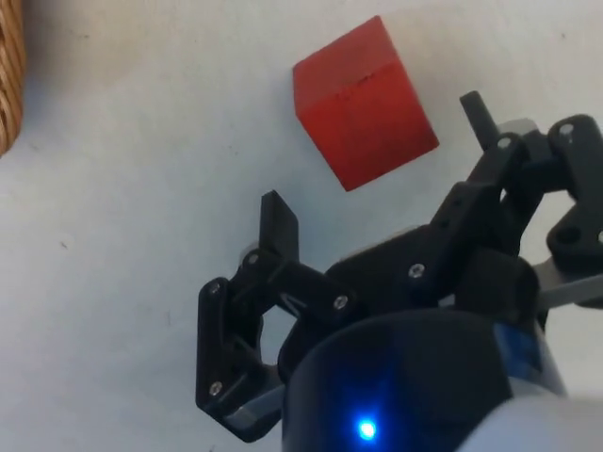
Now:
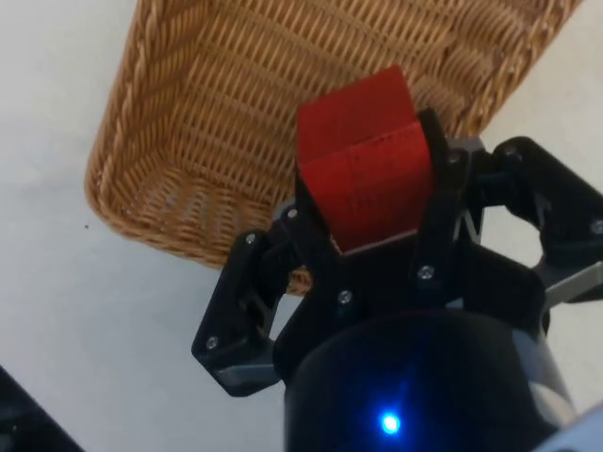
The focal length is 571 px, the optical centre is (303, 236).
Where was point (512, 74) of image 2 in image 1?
out of view
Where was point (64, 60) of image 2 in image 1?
out of view
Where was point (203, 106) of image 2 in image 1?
out of view
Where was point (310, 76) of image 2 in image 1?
out of view
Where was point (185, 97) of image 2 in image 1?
out of view
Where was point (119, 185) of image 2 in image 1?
out of view
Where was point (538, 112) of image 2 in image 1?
out of view
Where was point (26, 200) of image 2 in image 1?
out of view
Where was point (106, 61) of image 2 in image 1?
out of view
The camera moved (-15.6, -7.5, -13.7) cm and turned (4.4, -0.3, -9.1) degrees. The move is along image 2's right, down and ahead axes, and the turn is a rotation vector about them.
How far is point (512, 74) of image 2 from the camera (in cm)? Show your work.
In image 1: out of view, so can't triangulate
Depth by eye ~ 29.1 cm
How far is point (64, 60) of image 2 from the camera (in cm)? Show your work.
In image 1: out of view, so can't triangulate
Depth by eye ~ 36.2 cm
